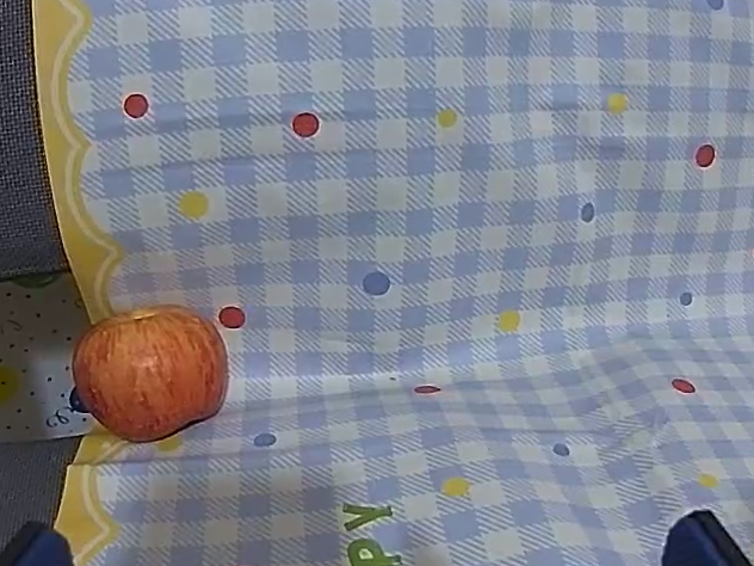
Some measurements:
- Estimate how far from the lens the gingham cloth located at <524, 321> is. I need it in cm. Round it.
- Roughly 44 cm from the viewpoint.
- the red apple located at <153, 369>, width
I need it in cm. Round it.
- Maybe 8 cm.
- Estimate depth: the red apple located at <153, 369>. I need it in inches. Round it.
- I'd estimate 14 in.
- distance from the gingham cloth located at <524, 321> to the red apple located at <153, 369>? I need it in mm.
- It comes to 221 mm.
